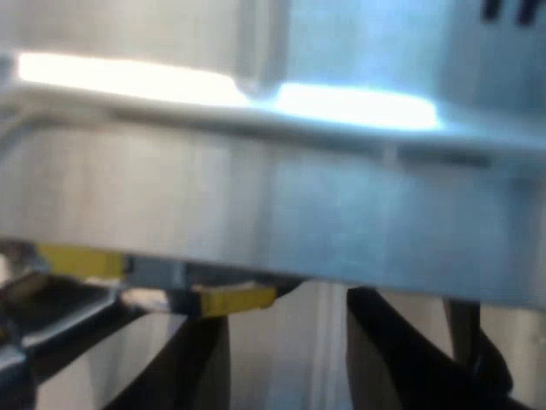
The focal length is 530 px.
(1) Find the distance between the point at (282,345) and the point at (534,385).
[A] 0.06 m
[B] 0.09 m
Solution: B
(2) Tell me the distance between the camera and the point at (534,385).
[A] 0.19 m
[B] 0.37 m
Solution: A
(3) Find out if the point at (323,319) is farther than 0.11 m from the camera
[A] No
[B] Yes
Solution: B
(4) I need to know if the point at (278,337) is closer than 0.3 m to the camera.
[A] No
[B] Yes
Solution: B
(5) What's the depth of the point at (342,399) in this frame?
[A] 0.35 m
[B] 0.20 m
Solution: B
